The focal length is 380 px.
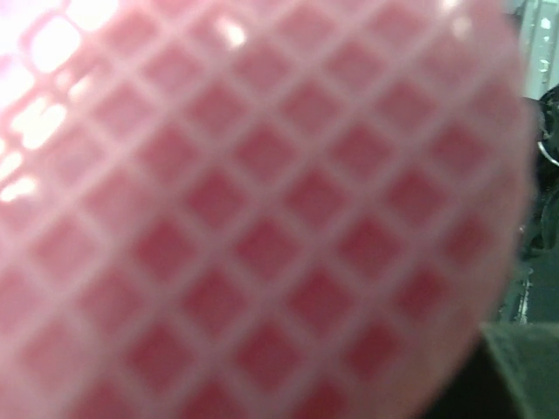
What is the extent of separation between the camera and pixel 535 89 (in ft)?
1.797

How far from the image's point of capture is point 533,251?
467mm

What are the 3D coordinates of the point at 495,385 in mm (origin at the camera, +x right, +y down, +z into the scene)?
(18, 14, 33)

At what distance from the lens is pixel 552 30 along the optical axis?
584 mm

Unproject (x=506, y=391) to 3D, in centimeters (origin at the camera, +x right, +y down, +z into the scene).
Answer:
(1.8, 1.5, 3.2)

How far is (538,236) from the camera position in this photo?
1.551 ft

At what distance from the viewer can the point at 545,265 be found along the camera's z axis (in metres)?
0.461

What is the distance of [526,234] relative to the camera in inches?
18.66

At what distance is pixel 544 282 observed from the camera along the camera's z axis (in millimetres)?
455

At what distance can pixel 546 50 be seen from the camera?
0.572 m

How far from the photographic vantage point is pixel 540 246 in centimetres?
46.9

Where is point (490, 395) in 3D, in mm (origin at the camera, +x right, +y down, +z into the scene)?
(17, 15, 32)
